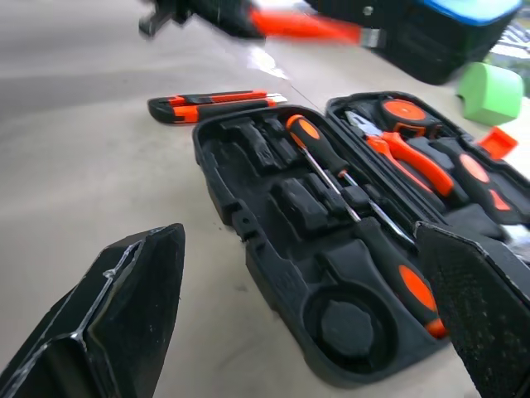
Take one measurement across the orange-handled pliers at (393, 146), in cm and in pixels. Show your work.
Physical size ≈ 12.9 cm
Edges: (349, 111), (451, 193)
Size in pixels = √((451 − 349)² + (193 − 111)²) = 131 px
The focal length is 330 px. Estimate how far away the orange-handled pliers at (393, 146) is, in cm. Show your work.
Depth = focal length × physical size ÷ size in pixels = 330 × 12.9 ÷ 131 = 32.5 cm
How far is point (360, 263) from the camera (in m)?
0.225
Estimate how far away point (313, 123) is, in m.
0.331
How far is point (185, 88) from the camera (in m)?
0.376
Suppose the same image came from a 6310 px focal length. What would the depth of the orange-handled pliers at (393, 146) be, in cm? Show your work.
Depth = focal length × physical size ÷ size in pixels = 6310 × 12.9 ÷ 131 = 621.4 cm
